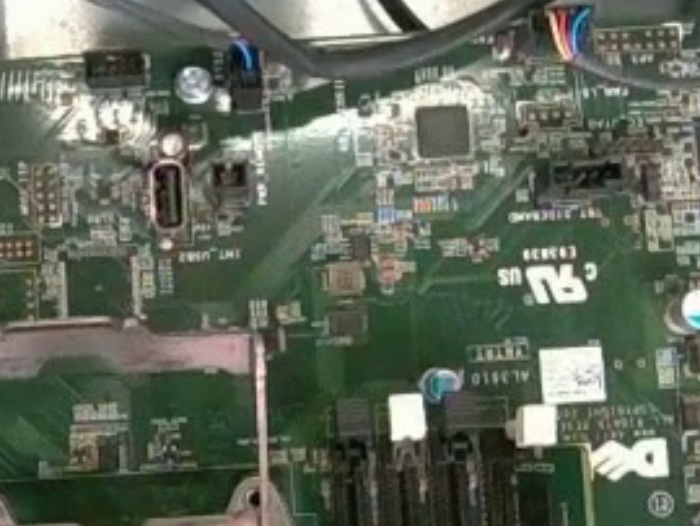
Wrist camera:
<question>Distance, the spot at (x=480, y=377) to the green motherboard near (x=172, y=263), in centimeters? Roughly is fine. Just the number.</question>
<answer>7</answer>
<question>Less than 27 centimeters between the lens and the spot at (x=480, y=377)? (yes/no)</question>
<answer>Yes</answer>
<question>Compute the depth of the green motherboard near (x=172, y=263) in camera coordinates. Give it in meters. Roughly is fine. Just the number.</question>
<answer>0.21</answer>
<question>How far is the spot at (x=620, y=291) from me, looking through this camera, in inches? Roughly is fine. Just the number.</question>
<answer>9</answer>
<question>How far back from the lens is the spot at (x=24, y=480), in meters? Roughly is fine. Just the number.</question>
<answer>0.20</answer>
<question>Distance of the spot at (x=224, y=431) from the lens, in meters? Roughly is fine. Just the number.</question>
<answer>0.21</answer>
